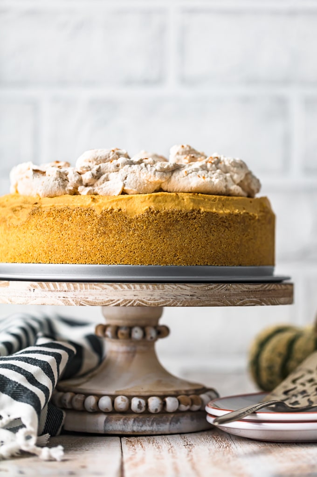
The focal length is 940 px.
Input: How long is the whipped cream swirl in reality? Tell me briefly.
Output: Somewhere around 7 inches.
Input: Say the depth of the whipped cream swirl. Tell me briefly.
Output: Depth: 28 inches.
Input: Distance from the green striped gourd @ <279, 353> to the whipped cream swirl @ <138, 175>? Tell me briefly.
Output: I get 14 inches.
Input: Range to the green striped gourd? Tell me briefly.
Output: 39 inches or so.
